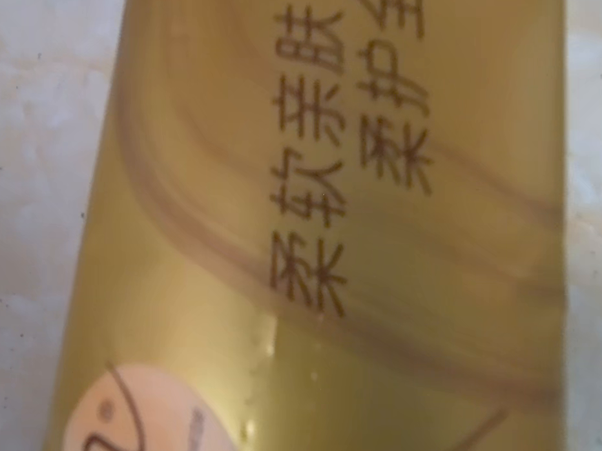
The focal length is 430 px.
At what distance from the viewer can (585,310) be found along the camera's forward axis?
143 mm

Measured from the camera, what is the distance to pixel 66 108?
14.3 cm

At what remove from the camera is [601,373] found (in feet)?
0.45

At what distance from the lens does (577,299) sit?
5.65 inches

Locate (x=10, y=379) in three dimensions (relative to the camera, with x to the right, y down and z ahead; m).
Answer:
(-0.088, 0.044, 0.119)

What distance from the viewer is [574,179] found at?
0.15m

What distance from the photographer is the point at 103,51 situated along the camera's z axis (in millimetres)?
150

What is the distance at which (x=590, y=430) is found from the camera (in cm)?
13.3

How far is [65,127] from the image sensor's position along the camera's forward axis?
14.2 cm

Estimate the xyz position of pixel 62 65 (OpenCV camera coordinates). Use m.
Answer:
(-0.082, -0.051, 0.147)

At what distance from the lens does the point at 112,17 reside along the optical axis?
0.503 feet
